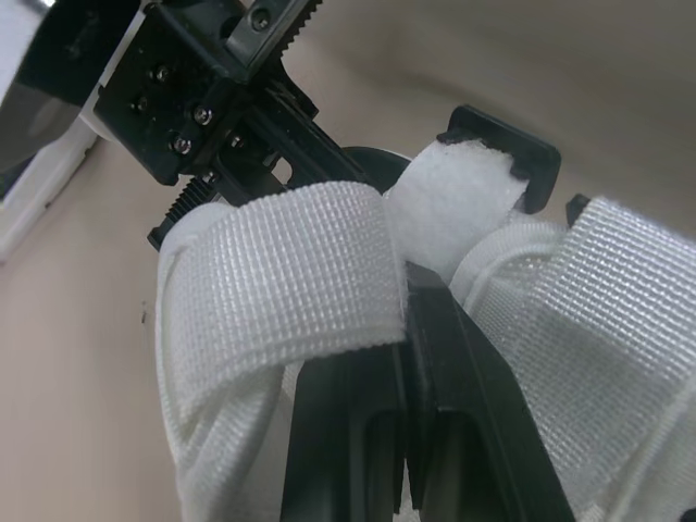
Operator: Based on this photo, what's the distance between pixel (618, 261) and the white woven strap at pixel (283, 261)? Measure in metres.
Robot: 0.051 metres
Operator: In this image, which is closer: pixel (387, 310) or pixel (177, 33)?
Robot: Pixel (387, 310)
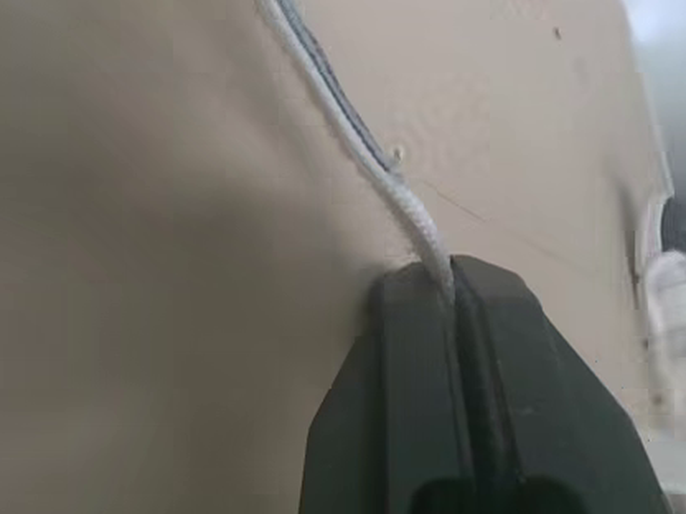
Operator: Based on this photo, what's the distance between pixel (643, 285) and pixel (234, 154)? Measure in metres.
Robot: 0.359 metres
Operator: In this image, which is closer: pixel (643, 285) or pixel (197, 140)?
Robot: Pixel (197, 140)
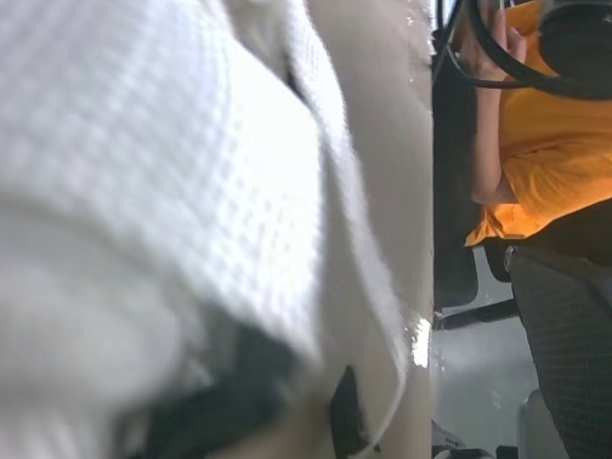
Operator: Based on this photo, what's the distance between the orange shirt at pixel (549, 141) and pixel (503, 188)? Measure in metres.
Robot: 0.133 metres
Operator: In this image, which is closer: pixel (506, 208) or pixel (60, 294)?
Robot: Pixel (60, 294)
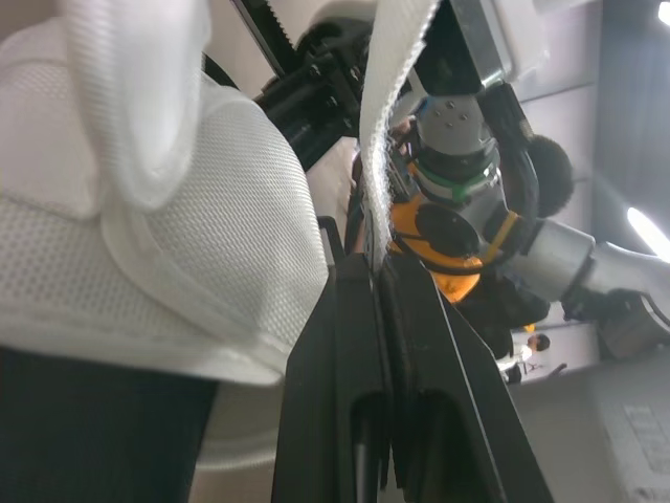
Operator: Based on this photo, what's the distance between pixel (441, 197) and pixel (268, 195)? Measure in metres.
Robot: 0.242 metres
Operator: In this image, which is closer: pixel (441, 197) or pixel (262, 161)?
Robot: Pixel (262, 161)
